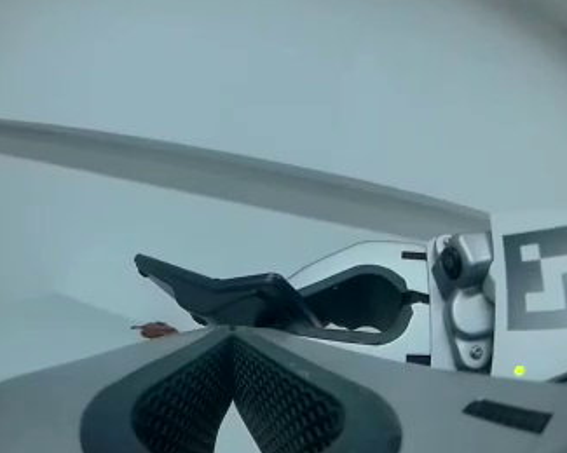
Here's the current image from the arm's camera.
- quick q: the surface at (129, 333) under 30 centimeters from the cam? Return a boolean.
- False
- How far is the calculator at (217, 291) from me, looking through this camera?
- 15.5 centimeters.
- Give me the range from the camera to the surface at (269, 147).
- 67.7 centimeters.
